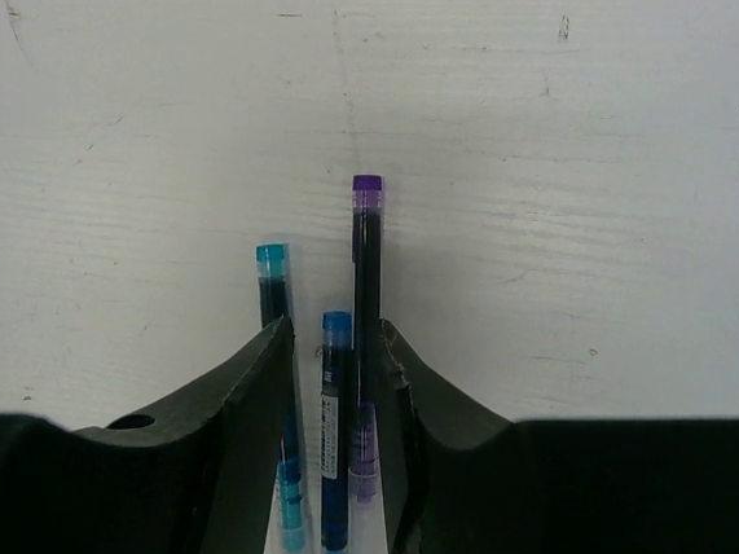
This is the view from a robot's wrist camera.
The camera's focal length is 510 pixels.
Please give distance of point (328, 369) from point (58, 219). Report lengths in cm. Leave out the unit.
11.7
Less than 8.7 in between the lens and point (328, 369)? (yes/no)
Yes
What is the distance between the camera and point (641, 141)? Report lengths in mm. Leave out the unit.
159
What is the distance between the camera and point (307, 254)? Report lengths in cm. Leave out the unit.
17.7
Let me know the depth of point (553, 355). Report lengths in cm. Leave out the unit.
17.1
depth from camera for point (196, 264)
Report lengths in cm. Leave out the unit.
18.2
